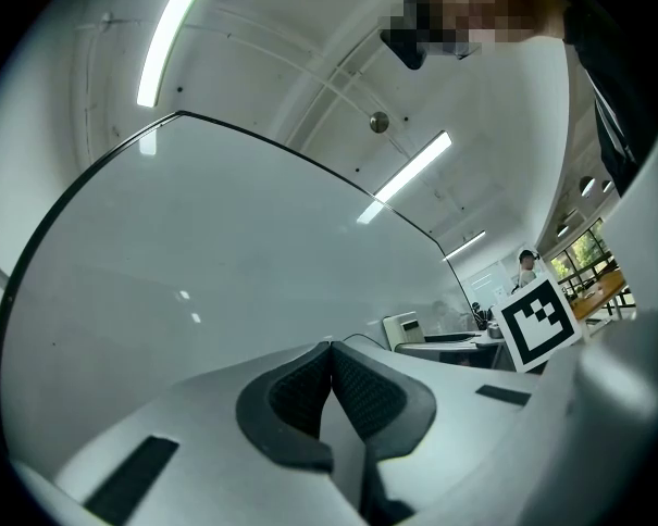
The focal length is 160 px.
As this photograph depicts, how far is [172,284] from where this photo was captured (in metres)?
0.112

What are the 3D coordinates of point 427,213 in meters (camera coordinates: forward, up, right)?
(3.564, 1.200, 2.399)

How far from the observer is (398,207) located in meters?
3.278

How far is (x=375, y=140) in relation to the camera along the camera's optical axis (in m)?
2.050

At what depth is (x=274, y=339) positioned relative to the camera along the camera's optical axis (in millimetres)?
146

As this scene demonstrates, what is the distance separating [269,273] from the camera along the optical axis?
0.181 meters

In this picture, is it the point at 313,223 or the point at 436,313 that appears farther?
the point at 436,313

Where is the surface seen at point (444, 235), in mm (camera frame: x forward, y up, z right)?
(4411, 849, 3519)

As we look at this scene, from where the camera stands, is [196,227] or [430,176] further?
[430,176]

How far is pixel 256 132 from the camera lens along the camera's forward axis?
1.607m

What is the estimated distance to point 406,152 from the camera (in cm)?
221.9

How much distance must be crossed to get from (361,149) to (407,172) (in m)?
0.907

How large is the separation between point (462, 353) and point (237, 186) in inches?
14.05

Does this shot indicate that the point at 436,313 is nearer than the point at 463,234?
Yes

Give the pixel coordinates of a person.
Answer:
[526, 266]

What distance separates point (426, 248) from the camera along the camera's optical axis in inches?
26.85

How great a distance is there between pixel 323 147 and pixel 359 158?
1.941 ft

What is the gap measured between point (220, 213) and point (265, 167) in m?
0.171
